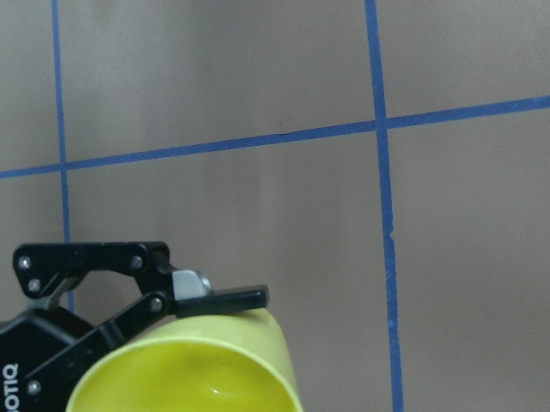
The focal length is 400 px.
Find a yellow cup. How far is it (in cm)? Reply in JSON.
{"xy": [204, 364], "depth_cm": 19.4}
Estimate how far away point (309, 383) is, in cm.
39.2
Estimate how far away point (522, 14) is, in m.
0.33
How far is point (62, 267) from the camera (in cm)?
20.4
